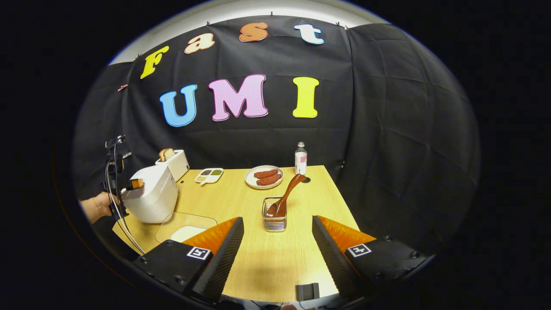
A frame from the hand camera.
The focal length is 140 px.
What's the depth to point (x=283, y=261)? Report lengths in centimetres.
28.0 centimetres
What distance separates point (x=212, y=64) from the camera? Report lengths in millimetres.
629 millimetres
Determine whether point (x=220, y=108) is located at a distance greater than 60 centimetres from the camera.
yes
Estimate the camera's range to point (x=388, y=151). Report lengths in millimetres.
603 millimetres
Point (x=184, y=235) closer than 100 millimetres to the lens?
no
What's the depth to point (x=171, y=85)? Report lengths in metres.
0.642 metres
